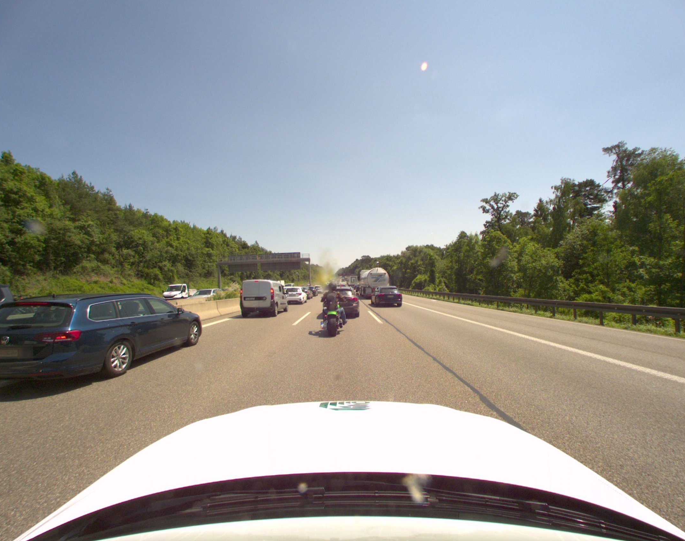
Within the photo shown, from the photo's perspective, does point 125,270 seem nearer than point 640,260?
No

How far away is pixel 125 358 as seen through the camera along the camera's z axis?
5449 mm

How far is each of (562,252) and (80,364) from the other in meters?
41.2

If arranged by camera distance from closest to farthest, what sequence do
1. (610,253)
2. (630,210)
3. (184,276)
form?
(610,253) → (630,210) → (184,276)

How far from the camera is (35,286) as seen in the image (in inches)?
1394

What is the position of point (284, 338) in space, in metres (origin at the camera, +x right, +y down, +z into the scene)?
(-1.70, 1.97, 9.00)

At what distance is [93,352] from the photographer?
191 inches

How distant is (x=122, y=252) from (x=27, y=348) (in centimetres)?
5729

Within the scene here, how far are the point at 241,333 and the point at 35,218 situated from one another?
42504mm

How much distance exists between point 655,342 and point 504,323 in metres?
4.31

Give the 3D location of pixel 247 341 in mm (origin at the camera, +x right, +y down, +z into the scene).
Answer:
(-2701, 1989, 8720)

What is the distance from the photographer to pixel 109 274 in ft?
148

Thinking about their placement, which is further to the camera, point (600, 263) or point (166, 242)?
point (166, 242)

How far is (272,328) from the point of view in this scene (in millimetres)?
11282

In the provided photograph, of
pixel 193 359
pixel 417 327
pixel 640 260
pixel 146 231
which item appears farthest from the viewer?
pixel 146 231

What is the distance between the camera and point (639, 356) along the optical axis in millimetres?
6210

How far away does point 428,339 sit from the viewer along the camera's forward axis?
8450 millimetres

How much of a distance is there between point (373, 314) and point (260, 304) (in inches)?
227

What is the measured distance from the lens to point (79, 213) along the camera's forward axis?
4737cm

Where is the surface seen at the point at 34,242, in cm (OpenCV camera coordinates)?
(-3325, -293, 3343)

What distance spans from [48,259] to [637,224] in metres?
70.3

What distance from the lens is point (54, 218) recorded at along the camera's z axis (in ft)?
129

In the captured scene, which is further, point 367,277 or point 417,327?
point 367,277
